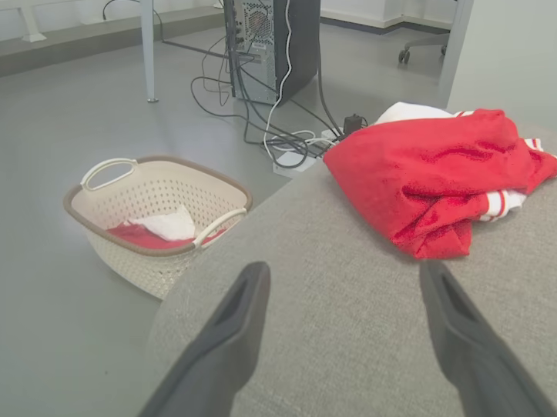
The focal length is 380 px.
Prompt: distance camera the spot at pixel (x=291, y=215)
Answer in metres.
Response: Roughly 0.312 meters

Prompt: distance camera the garment @ (x=441, y=171)
Answer in metres.
Response: Roughly 0.258 meters

Prompt: distance camera the spot at pixel (x=477, y=20)
Answer in metres.
Response: Roughly 0.643 meters

Prompt: distance camera the spot at pixel (x=105, y=105)
Answer in metres.
Response: Roughly 1.474 meters

Prompt: distance camera the spot at pixel (x=35, y=141)
Answer in metres.
Response: Roughly 1.293 meters

Prompt: distance camera the spot at pixel (x=222, y=181)
Answer in metres.
Response: Roughly 0.784 meters

Prompt: I want the one farther from the camera, the spot at pixel (x=439, y=148) or the spot at pixel (x=317, y=348).
Response: The spot at pixel (x=439, y=148)

